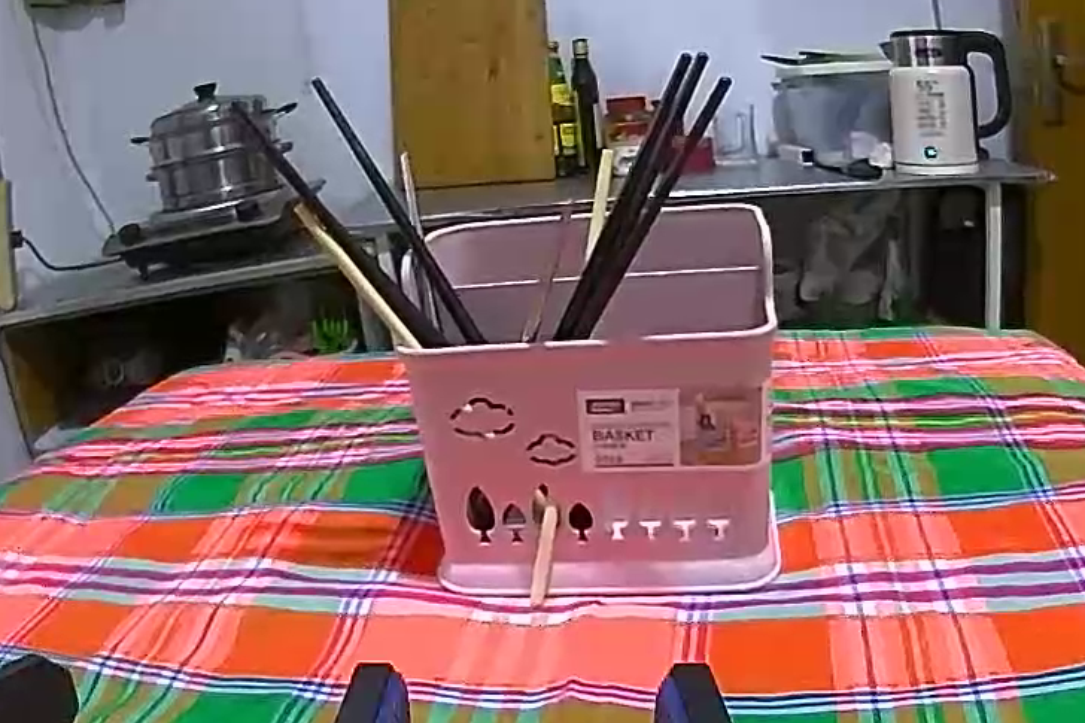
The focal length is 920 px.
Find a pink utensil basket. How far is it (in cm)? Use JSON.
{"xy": [643, 427], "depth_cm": 35.0}
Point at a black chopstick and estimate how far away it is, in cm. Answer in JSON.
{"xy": [419, 245], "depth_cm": 37.6}
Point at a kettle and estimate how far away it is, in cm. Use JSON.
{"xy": [932, 91], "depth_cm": 126.3}
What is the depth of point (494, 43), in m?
1.647
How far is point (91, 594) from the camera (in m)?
0.416
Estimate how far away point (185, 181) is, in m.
1.497
